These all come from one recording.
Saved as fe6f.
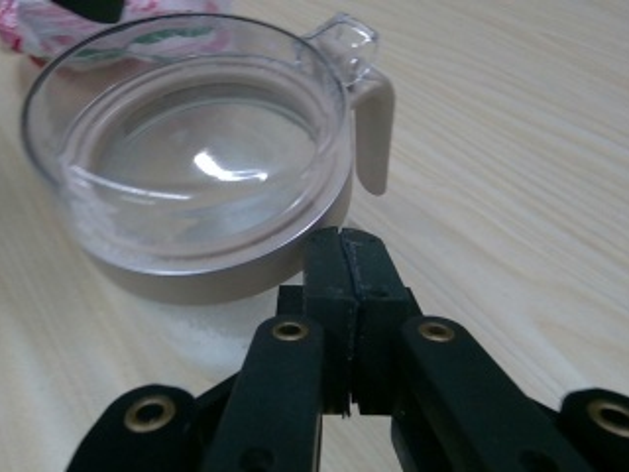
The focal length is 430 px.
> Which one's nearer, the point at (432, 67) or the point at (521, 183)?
That would be the point at (521, 183).
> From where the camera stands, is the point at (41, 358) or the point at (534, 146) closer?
The point at (41, 358) is closer.
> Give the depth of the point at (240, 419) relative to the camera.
Depth: 5.2 cm.
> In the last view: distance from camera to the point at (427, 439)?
6.4 cm.
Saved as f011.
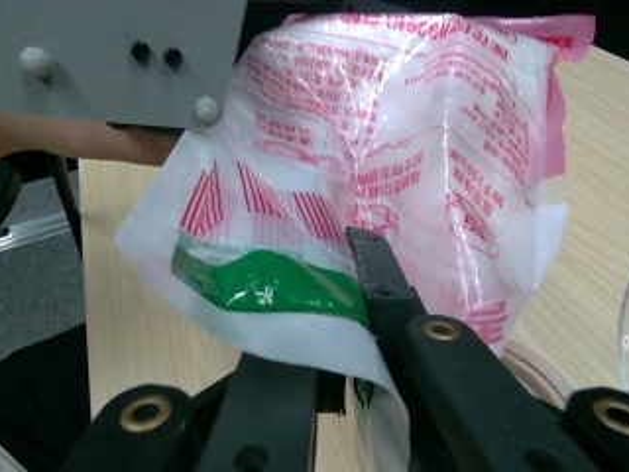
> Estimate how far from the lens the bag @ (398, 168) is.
It's roughly 13.1 cm from the lens.
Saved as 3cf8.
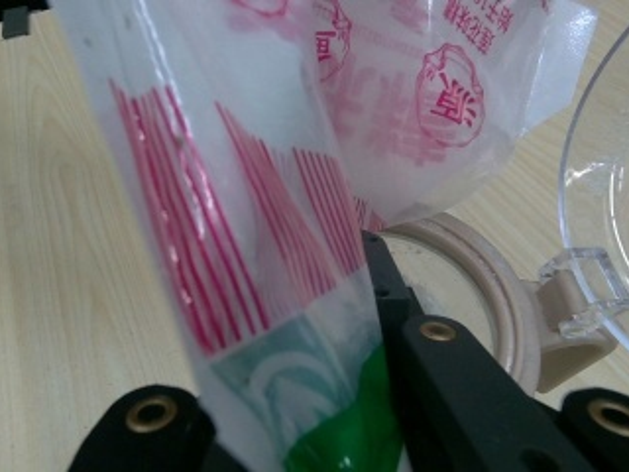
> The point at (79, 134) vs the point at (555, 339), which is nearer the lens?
The point at (555, 339), I think.
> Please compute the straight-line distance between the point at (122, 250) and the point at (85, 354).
5.9 cm
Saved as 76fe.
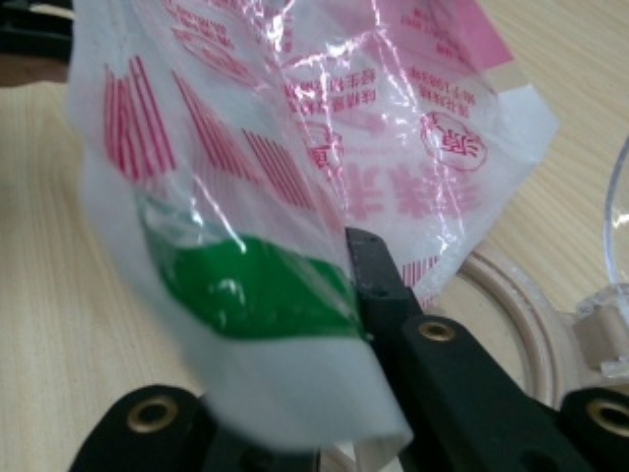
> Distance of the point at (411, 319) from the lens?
Close to 7.6 cm.
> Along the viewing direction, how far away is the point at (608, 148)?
It's 27.4 cm away.
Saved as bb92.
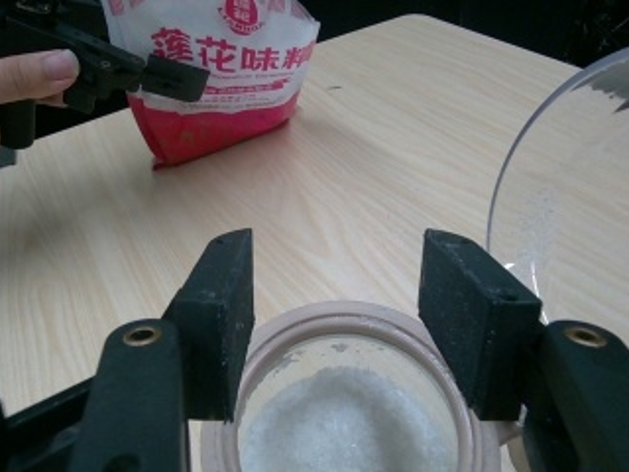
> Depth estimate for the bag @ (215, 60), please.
Maybe 28.3 cm.
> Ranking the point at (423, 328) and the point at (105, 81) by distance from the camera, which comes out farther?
I think the point at (105, 81).
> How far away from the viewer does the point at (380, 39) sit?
52.4 cm or so.
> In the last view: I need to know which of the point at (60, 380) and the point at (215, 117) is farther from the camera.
The point at (215, 117) lies farther out.
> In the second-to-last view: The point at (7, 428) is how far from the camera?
It's 17.9 cm away.
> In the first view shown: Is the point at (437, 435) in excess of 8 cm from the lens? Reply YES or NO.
NO
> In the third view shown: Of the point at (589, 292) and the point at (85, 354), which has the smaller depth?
Looks like the point at (589, 292).
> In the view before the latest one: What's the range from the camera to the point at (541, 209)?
24.7 cm, roughly.
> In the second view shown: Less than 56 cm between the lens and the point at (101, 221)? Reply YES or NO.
YES
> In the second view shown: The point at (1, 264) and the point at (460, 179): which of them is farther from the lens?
That would be the point at (1, 264).
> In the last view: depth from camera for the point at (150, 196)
I'd say 33.7 cm.
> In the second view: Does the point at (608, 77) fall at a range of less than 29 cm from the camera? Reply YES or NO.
NO
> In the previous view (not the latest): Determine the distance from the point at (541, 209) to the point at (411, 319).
About 20.7 cm.
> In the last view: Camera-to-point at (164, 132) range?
It's roughly 32.2 cm from the lens.
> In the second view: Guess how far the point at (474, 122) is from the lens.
About 13.1 cm from the camera.
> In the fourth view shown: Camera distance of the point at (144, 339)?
20.2 cm, roughly.
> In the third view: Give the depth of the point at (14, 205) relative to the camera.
Somewhere near 25.3 cm.
